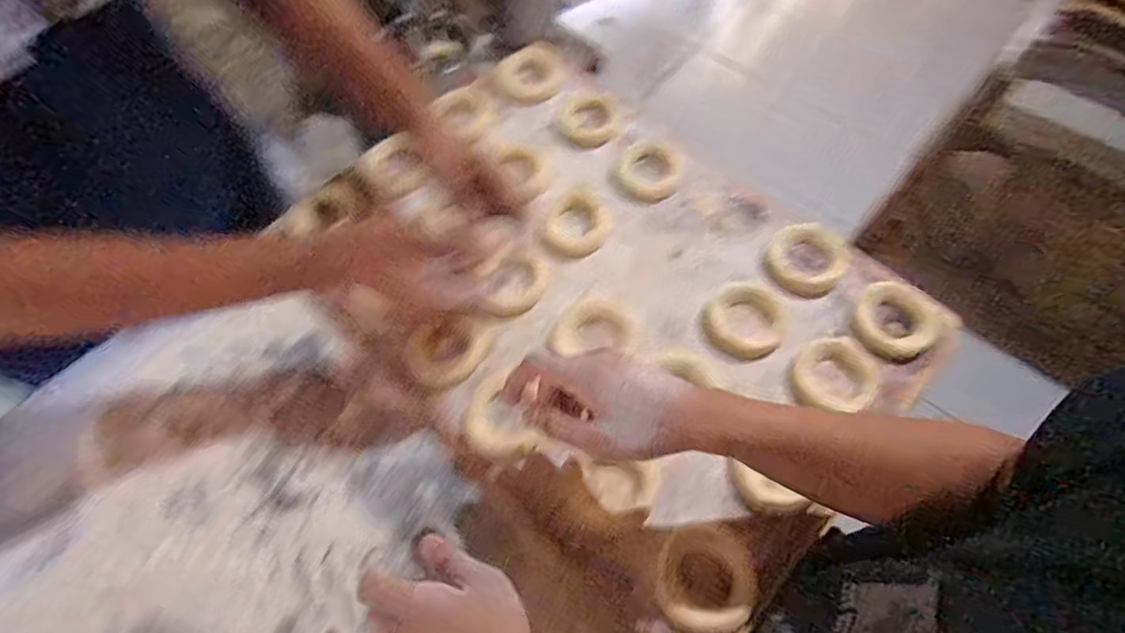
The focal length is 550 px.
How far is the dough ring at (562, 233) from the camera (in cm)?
59.4
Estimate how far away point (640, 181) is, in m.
0.620
